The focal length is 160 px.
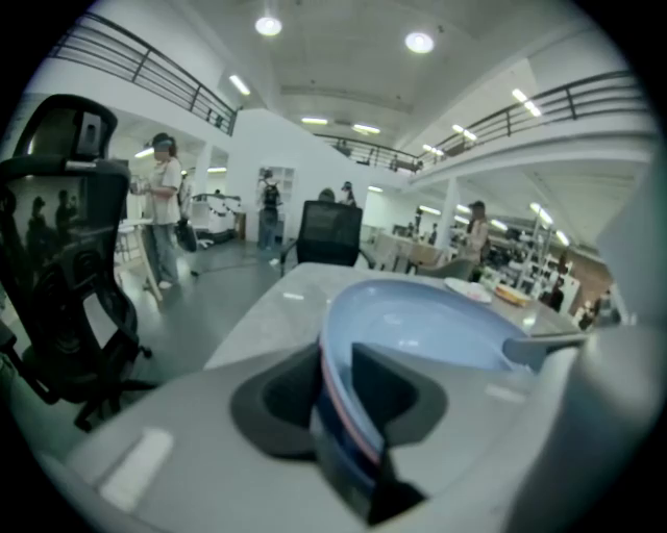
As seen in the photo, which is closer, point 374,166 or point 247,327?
point 247,327

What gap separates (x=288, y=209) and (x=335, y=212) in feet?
9.437

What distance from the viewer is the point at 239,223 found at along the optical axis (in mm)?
3278

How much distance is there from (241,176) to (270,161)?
84.0 cm

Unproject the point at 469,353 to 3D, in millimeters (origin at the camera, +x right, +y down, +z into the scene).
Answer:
(154, 99, 134)

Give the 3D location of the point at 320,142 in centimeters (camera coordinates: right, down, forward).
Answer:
(-35.3, -308.0, 324.1)

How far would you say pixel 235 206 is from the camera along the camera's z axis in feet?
10.724

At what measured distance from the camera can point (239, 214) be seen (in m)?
3.238

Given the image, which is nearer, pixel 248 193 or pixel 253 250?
pixel 253 250

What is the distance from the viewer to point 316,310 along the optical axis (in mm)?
238

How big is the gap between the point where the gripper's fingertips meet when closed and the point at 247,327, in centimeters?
14.0

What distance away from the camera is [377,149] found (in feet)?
15.306

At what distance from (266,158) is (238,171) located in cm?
80.9

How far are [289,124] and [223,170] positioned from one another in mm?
2917

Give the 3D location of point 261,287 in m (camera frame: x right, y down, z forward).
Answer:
(-0.824, 0.229, 1.651)

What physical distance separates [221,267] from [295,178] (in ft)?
8.849

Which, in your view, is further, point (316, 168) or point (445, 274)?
point (316, 168)

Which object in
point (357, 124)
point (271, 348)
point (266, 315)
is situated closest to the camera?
point (271, 348)

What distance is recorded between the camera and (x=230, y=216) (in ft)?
10.432

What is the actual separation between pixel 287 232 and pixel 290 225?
7.75 inches

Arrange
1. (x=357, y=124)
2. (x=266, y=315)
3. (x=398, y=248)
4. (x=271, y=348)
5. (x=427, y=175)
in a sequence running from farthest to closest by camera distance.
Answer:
(x=357, y=124) > (x=427, y=175) > (x=398, y=248) > (x=266, y=315) > (x=271, y=348)

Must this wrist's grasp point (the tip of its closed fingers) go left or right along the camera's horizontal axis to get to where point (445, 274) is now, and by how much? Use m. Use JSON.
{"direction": "right", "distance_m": 0.748}

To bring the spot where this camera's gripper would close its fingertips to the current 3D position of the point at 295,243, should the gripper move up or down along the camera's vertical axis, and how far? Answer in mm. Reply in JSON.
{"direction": "up", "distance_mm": 224}

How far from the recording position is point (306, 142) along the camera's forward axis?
3.195m

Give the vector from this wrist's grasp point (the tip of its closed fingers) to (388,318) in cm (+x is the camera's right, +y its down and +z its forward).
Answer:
(4.7, -0.1, 4.4)

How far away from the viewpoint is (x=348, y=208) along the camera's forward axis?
1189 millimetres

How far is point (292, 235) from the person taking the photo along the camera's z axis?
380.6cm
